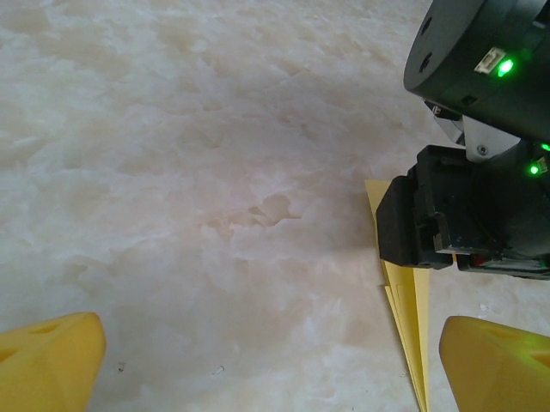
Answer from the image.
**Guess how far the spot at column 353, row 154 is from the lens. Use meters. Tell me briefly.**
Roughly 0.35 m.

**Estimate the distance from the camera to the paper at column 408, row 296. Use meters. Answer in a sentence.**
That's 0.28 m.

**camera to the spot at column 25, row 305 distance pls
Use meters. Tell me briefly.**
About 0.19 m from the camera.

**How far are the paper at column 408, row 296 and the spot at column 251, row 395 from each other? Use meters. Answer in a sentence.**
My estimate is 0.15 m.

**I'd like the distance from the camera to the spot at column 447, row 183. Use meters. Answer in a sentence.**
I'd estimate 0.18 m.

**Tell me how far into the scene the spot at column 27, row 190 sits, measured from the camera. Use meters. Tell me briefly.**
Close to 0.23 m.

